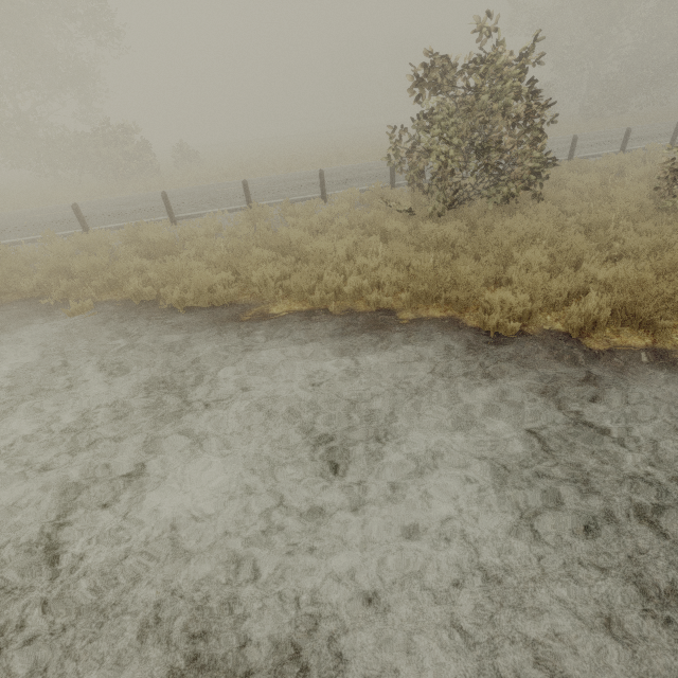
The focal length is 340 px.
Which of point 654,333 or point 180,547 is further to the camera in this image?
point 654,333

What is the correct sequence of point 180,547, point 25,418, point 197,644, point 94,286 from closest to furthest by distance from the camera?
point 197,644, point 180,547, point 25,418, point 94,286

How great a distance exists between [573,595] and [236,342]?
15.6 feet

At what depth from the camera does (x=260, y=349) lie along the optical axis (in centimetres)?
513

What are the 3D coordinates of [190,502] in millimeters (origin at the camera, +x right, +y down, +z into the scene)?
(-1416, 1557, 3225)

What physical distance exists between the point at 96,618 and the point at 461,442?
3353 mm

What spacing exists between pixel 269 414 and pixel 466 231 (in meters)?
6.10

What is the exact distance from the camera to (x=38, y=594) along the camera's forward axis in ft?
8.84

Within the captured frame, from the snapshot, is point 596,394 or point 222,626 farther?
point 596,394

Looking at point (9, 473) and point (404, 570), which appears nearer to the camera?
point (404, 570)

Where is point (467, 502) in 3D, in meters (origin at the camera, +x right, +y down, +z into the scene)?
(1.12, 1.43, 2.96)

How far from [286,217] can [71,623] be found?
8.88m

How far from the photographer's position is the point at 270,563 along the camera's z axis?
8.95ft

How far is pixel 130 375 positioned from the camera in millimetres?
4922

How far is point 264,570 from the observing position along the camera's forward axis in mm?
2689

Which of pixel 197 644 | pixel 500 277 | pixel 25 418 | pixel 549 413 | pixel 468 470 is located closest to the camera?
pixel 197 644

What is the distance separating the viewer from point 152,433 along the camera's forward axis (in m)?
3.97

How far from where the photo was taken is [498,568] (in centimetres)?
253

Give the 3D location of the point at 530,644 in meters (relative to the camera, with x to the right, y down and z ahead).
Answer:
(1.22, 1.96, 2.17)

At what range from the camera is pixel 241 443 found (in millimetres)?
3729

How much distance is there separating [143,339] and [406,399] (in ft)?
14.7

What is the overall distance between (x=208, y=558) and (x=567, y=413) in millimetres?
3731

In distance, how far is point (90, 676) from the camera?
2.26m
